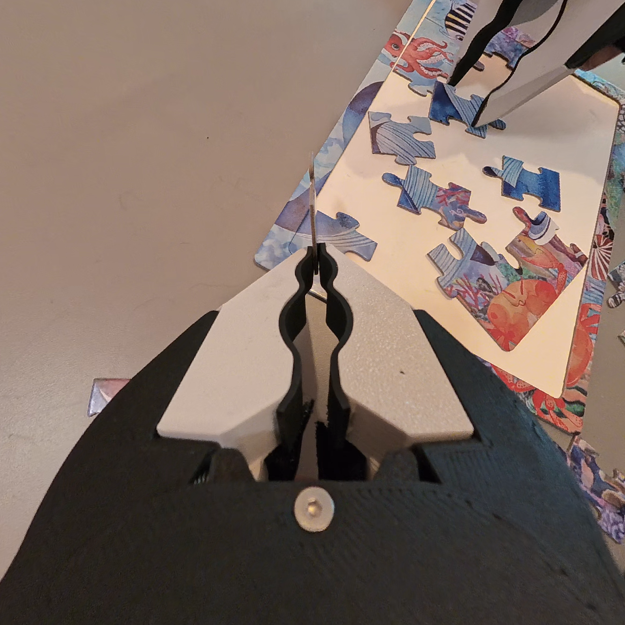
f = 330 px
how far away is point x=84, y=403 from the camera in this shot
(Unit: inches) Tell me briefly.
Point x=84, y=403 has a depth from the camera of 6 in.
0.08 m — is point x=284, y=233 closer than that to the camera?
Nope.
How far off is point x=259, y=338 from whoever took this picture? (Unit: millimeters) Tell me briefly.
The distance between the lens and point x=259, y=338 is 87 mm.
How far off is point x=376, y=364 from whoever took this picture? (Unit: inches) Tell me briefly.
The range from the camera to point x=376, y=364 is 3 in.
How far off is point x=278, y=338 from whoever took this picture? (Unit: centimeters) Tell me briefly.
The distance from the camera to point x=278, y=338 is 9 cm.
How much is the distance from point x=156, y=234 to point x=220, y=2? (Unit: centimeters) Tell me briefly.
The distance of point x=156, y=234 from point x=220, y=2 is about 18 cm.
